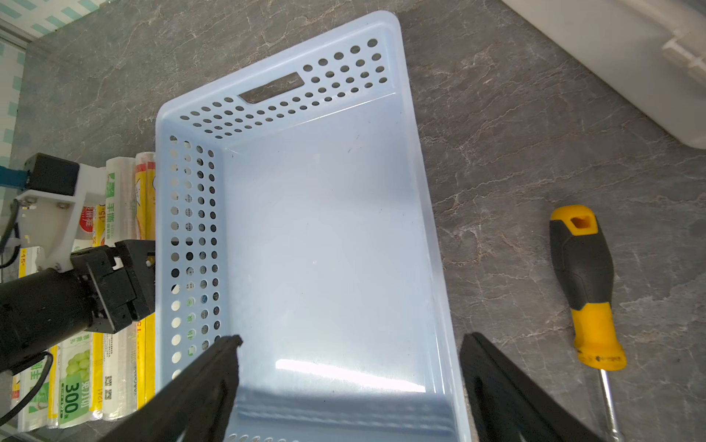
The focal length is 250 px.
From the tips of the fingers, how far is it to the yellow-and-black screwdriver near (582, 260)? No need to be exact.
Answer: 19 cm
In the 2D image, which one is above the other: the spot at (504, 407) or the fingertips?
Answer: the fingertips
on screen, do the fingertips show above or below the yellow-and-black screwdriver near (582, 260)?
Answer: below
